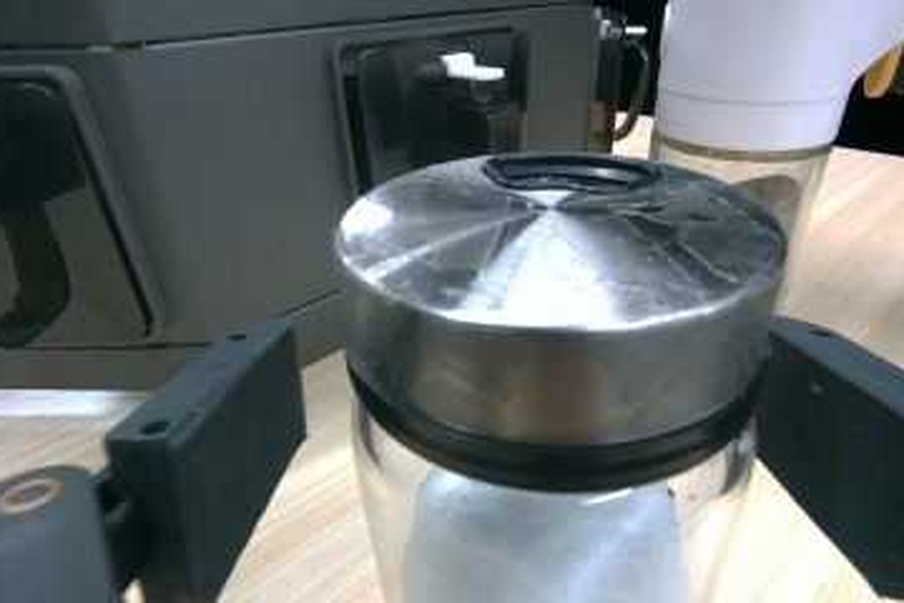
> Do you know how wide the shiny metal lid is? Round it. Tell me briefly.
It measures about 2 in.
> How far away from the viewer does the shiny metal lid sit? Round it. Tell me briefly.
Its depth is about 2 in.
